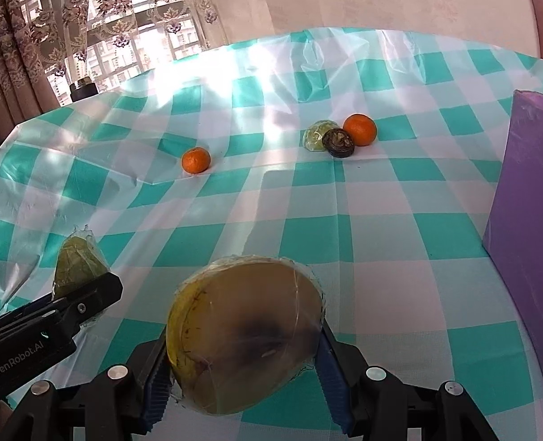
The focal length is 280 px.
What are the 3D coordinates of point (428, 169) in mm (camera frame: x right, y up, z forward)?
(177, 61, 271)

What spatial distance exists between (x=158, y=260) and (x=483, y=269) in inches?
10.59

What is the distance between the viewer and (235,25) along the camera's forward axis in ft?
2.982

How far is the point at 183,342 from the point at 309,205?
0.196 meters

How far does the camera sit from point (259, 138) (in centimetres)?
42.2

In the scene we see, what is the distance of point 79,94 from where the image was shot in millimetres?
453

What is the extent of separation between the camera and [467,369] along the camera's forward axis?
105 millimetres

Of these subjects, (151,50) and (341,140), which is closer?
(341,140)

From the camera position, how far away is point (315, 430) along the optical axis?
102mm

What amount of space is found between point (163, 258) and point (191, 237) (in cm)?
3.3

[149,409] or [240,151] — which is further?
[240,151]

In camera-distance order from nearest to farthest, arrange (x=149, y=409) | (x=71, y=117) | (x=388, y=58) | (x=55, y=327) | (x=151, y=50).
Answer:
(x=149, y=409), (x=55, y=327), (x=71, y=117), (x=388, y=58), (x=151, y=50)

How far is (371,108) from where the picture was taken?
0.390 m

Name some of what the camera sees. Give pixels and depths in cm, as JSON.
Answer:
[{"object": "dark bruise", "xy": [243, 335], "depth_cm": 8.1}]

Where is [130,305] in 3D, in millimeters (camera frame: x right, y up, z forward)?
(-113, -67, 193)

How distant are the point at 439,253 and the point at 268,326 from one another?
0.508 feet

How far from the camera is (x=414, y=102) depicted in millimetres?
361

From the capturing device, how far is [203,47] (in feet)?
3.875
